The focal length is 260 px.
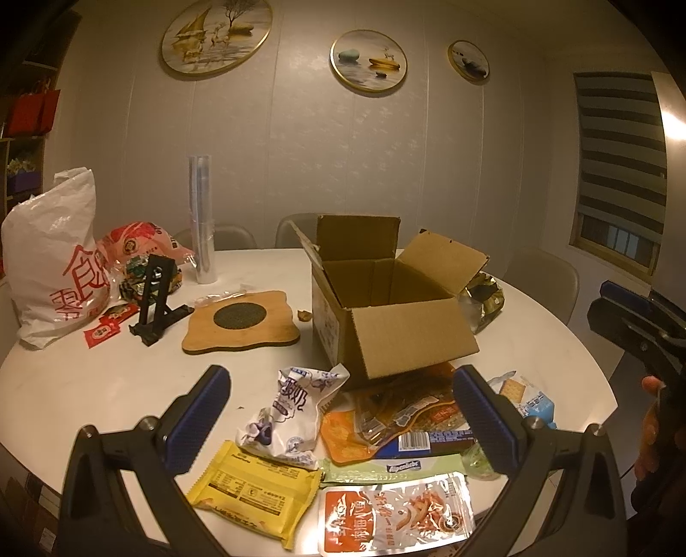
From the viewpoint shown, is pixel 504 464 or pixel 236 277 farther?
pixel 236 277

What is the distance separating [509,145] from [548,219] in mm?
713

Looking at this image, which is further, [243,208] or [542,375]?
[243,208]

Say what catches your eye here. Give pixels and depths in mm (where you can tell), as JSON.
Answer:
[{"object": "red-and-clear fish snack", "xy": [395, 514]}, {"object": "white-blue pouch", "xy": [292, 411], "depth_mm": 219}, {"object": "round table", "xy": [86, 386]}, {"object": "open cardboard box", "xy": [386, 309], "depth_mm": 260}, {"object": "yellow packet", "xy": [257, 493], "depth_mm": 156}, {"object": "white plastic bag", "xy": [52, 257]}]

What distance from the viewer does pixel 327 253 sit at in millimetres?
389

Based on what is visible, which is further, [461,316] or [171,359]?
[171,359]

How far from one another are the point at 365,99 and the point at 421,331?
127.5 cm

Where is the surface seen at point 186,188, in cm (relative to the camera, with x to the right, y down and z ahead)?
(-76.3, -49.8, 105.9)

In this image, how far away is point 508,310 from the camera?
1.722 ft

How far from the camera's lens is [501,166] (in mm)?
1320

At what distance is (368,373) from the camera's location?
0.714 feet

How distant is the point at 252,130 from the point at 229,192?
324 millimetres

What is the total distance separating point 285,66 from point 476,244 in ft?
4.96

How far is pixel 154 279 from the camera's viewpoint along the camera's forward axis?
0.38 m

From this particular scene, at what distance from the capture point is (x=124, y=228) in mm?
550

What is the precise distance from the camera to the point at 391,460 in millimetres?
199

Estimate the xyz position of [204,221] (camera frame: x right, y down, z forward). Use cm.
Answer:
(-31.3, -15.6, 52.6)

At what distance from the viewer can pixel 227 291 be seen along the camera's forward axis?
1.794ft
